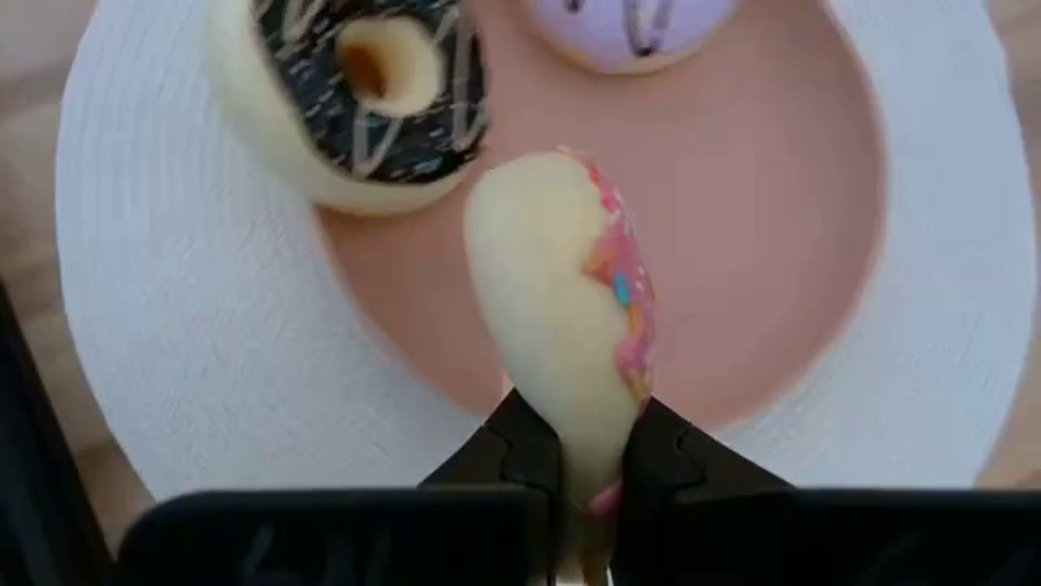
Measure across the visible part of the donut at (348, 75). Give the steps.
Real span ≈ 7.4 cm
Edges: (222, 107), (485, 107)
Apparent span = 485 - 222 = 263 px
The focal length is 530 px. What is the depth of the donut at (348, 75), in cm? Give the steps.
Depth = focal length × real span / apparent span = 530 × 7.4 / 263 = 14.9 cm
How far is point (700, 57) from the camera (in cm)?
20.0
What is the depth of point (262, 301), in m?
0.178
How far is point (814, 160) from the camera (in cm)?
20.4
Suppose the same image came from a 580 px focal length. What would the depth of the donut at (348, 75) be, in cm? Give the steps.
Depth = focal length × real span / apparent span = 580 × 7.4 / 263 = 16.3 cm
